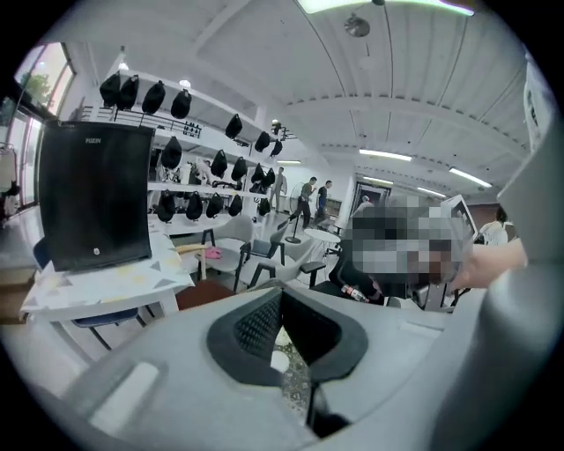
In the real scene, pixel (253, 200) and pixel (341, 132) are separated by 2.81 m, point to point.
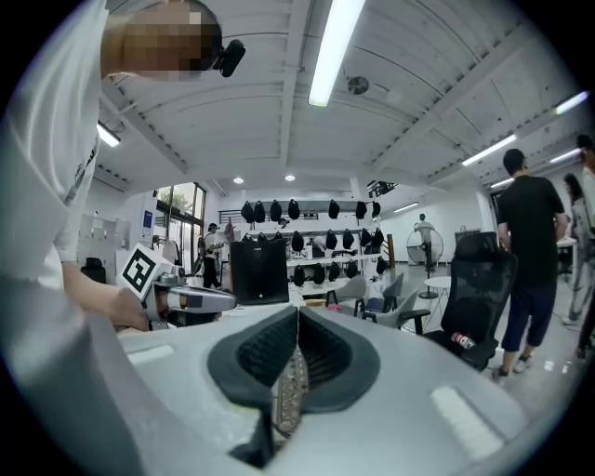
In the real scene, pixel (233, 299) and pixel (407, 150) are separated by 3.47 m, point to point.
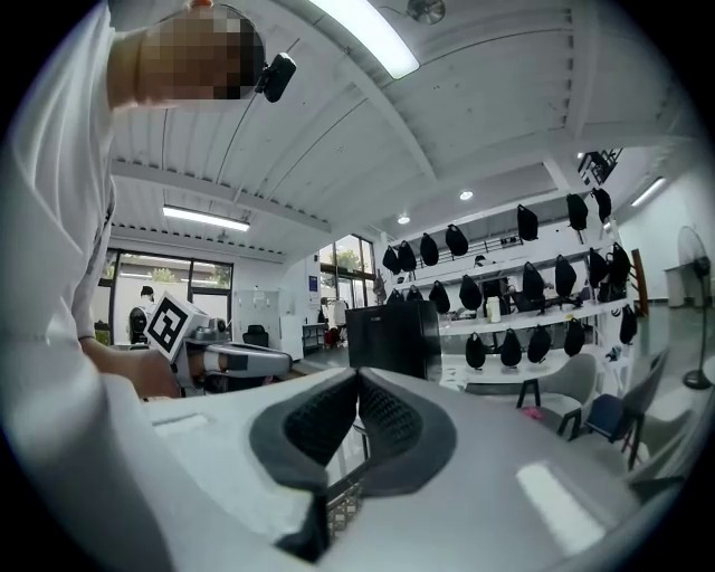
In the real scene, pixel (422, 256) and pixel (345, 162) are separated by 1.42 m, point to point.
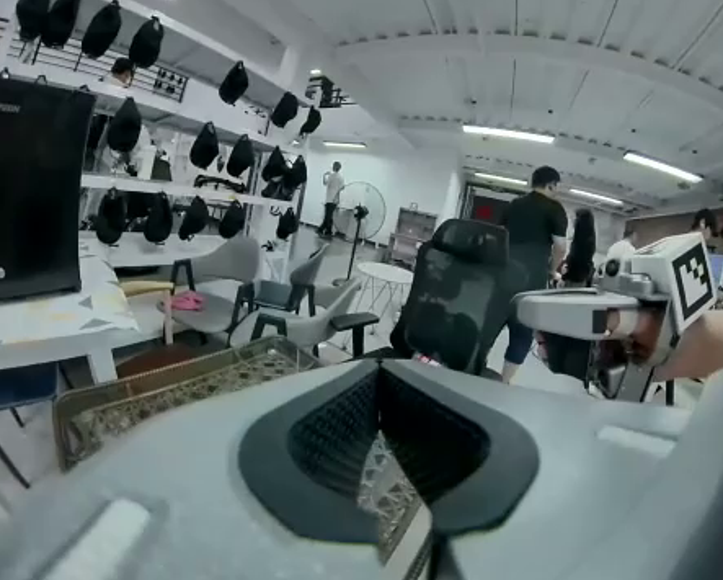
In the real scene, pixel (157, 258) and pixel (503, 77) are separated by 3.54 m, point to point.
